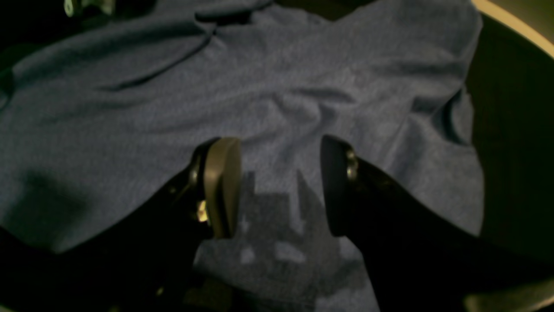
what is the distance from camera to the spot at 515,21 minus the distance to the spot at 214,100
Give it in centimetres. A rough figure will do. 20 cm
Estimate how far the spot at 515,21 lies from the spot at 275,238 in the physical scene. Give it in centimetres. A rough figure will do. 65 cm
Length of the straight line joining the spot at 214,100 and the spot at 242,141, in centimetres? A rough figure will do. 6 cm
Would the spot at 4,166 be farther from the viewpoint than the spot at 473,200? Answer yes or no. No
I'd like the distance from the camera to the spot at 33,100. Give it in centimetres. A rough figure will do. 24 cm
How far is the spot at 275,238 from where the picture was taken, in centimetres? A rough figure will do. 22 cm
Checking: how far is the spot at 242,141 from my camera right now, in centimetres? A rough figure will do. 25 cm
Between the spot at 473,200 and the spot at 33,100, what's the distance, in centimetres? A rough figure will do. 48 cm
